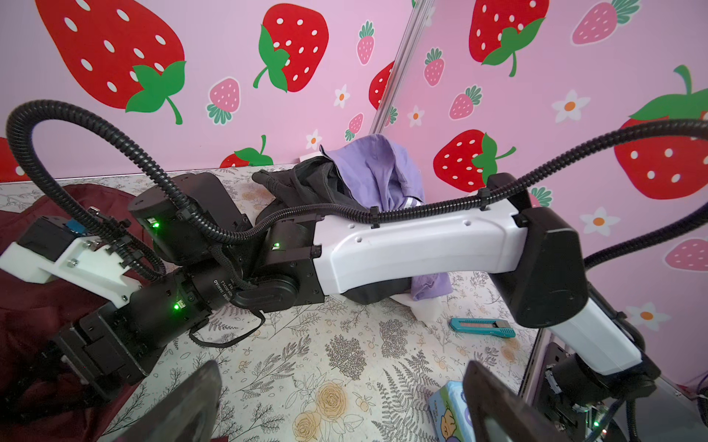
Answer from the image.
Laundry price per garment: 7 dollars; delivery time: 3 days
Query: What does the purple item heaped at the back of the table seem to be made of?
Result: Soft fabric
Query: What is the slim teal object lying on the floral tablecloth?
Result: It looks like a utility knife.
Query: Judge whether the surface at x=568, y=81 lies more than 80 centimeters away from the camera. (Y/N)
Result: N.
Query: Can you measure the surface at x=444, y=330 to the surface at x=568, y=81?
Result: 56.2 centimeters.
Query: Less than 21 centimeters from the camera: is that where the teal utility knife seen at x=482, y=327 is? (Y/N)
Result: N.
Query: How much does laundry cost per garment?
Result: Laundry costs 7 dollars per garment.
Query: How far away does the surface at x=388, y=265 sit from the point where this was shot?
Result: 20.3 centimeters.
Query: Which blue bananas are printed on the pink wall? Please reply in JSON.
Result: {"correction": "The fruits printed on the pink wall are strawberries, mostly red, not blue bananas."}
